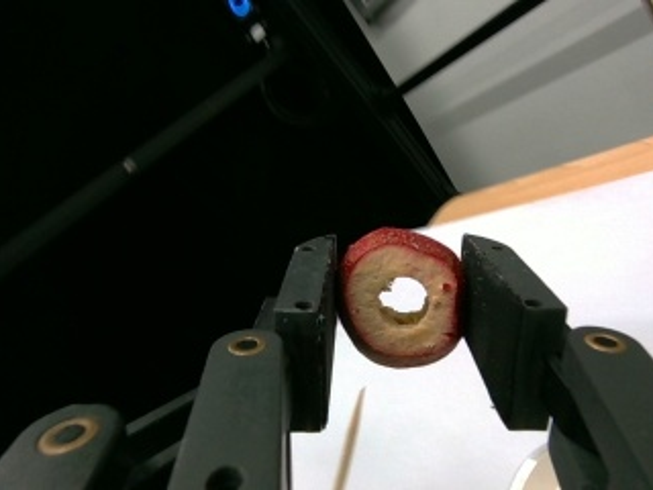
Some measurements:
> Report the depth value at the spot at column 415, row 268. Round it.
3 inches
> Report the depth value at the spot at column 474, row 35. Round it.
43 inches
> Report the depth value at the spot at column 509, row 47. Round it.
52 inches
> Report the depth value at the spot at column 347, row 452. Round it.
13 inches
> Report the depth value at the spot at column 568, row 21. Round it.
47 inches
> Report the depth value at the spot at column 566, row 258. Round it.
13 inches
